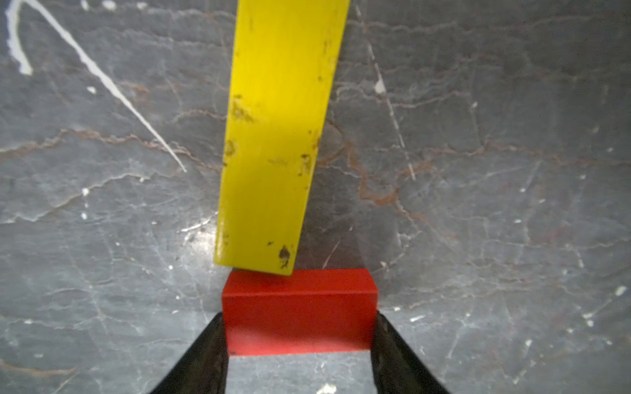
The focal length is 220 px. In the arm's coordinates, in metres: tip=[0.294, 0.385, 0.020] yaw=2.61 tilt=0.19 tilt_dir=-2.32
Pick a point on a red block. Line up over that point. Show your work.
Red block: pixel (312, 311)
Spot straight below the gripper: (307, 323)
Error right in the image ≈ 0.002 m
Error up in the image ≈ 0.013 m
Image right, in the arm's axes = (cos(yaw), sin(yaw)) = (cos(2.61), sin(2.61)) = (-0.862, 0.507)
Image up, in the arm's axes = (-sin(yaw), cos(yaw)) = (-0.507, -0.862)
Move = error right * image right + error up * image up = 0.002 * (-0.862, 0.507) + 0.013 * (-0.507, -0.862) = (-0.008, -0.010) m
Goal = tip + move = (0.294, 0.385) + (-0.008, -0.010) = (0.286, 0.375) m
Length of the move = sqrt((-0.008)^2 + (-0.010)^2) = 0.013 m
Already lined up (within 0.02 m)? 0.013 < 0.02, so yes
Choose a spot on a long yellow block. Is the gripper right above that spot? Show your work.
Long yellow block: pixel (288, 34)
Spot straight below the gripper: (307, 323)
Error right in the image ≈ -0.006 m
Error up in the image ≈ 0.097 m
Image right, in the arm's axes = (cos(yaw), sin(yaw)) = (cos(2.61), sin(2.61)) = (-0.862, 0.507)
Image up, in the arm's axes = (-sin(yaw), cos(yaw)) = (-0.507, -0.862)
Move = error right * image right + error up * image up = -0.006 * (-0.862, 0.507) + 0.097 * (-0.507, -0.862) = (-0.044, -0.087) m
Goal = tip + move = (0.294, 0.385) + (-0.044, -0.087) = (0.250, 0.298) m
Length of the move = sqrt((-0.044)^2 + (-0.087)^2) = 0.097 m
Lined up (within 0.02 m)? 0.097 >= 0.02, so no
